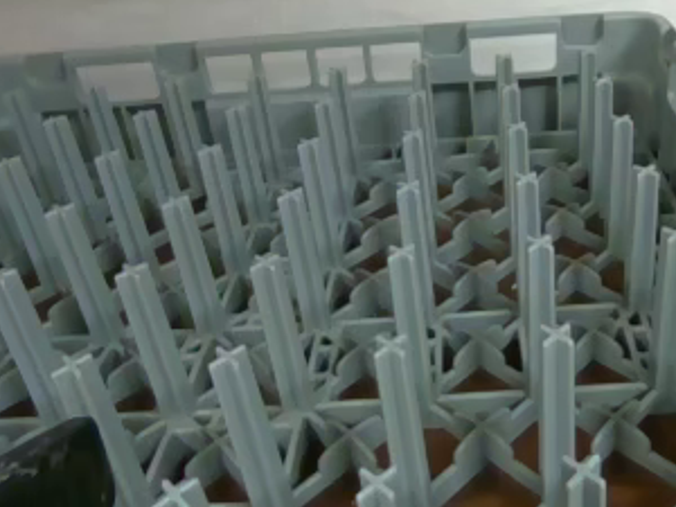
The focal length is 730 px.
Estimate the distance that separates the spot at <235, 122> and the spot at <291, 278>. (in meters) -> 0.15m
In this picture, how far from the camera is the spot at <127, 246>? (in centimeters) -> 44cm
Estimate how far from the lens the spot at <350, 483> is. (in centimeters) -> 30cm
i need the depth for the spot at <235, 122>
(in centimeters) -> 49cm
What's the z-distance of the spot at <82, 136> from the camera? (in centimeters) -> 58cm
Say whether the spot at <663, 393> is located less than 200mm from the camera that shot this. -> nope
